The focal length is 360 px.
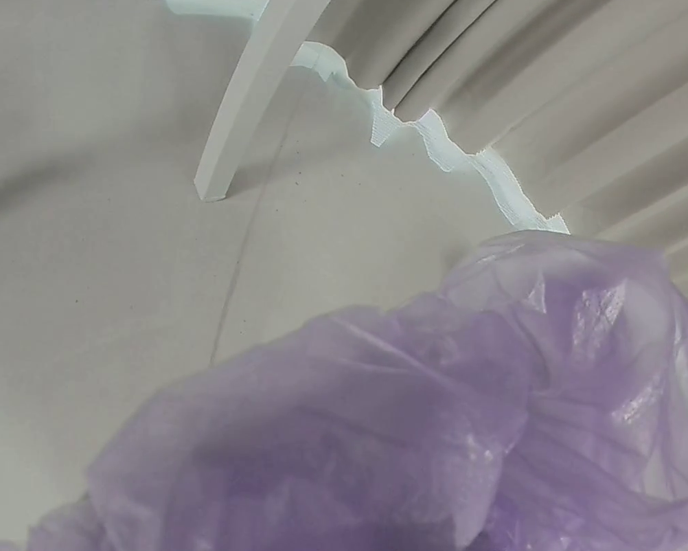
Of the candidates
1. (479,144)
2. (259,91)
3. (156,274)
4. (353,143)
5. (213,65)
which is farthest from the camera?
(479,144)

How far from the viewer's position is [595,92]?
53.1cm

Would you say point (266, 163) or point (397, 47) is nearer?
point (266, 163)

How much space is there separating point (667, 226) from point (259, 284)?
3.199 feet

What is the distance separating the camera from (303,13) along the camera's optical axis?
0.656 ft

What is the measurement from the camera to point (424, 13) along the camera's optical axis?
429 mm

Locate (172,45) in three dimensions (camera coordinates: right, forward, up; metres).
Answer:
(-0.236, 0.414, 0.301)

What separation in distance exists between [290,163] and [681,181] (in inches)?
31.03

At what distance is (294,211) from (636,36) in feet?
1.954

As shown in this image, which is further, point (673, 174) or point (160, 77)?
point (673, 174)

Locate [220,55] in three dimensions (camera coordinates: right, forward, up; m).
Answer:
(-0.181, 0.455, 0.305)

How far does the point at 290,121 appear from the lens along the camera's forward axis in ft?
1.532

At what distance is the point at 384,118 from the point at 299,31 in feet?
1.371

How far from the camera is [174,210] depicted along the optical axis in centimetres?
33.0

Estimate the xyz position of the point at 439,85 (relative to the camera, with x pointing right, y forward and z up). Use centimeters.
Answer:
(13.6, 50.3, 29.7)

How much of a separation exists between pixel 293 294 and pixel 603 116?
666 mm

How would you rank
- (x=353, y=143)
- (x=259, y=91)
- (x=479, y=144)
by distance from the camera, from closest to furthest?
(x=259, y=91) < (x=353, y=143) < (x=479, y=144)

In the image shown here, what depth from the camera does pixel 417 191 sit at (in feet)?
1.808

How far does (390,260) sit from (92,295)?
0.324 m

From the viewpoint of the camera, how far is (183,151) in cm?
36.1

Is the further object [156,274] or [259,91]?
[156,274]

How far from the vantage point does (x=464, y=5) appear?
0.403m

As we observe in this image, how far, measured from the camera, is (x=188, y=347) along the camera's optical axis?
285 millimetres
